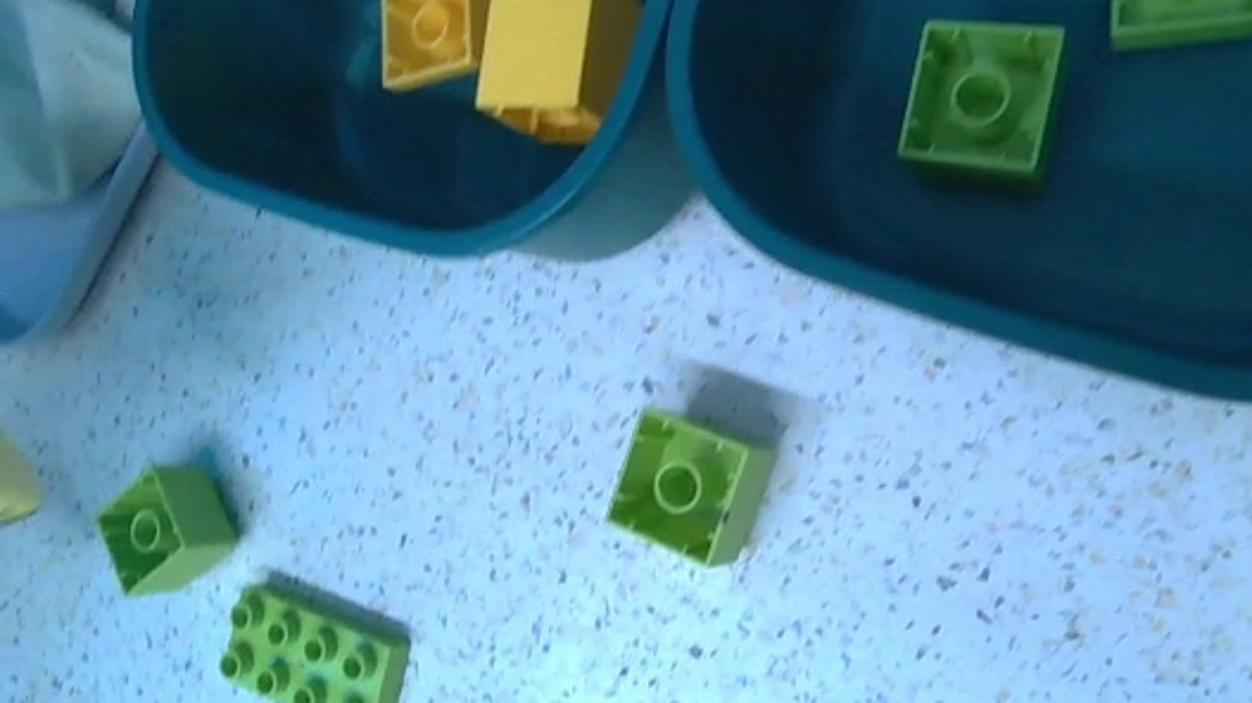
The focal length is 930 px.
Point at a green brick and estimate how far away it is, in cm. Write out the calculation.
Location: (694, 483)
Opposite edges: (625, 467), (755, 513)
Span in pixels = √((755 - 625)² + (513 - 467)²) = 138 px
Real span ≈ 3.5 cm
Distance = focal length · real span / span in pixels = 930 · 3.5 / 138 = 23.6 cm
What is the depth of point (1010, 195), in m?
0.226
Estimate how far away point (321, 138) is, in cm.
29.5
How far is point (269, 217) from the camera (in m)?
0.319
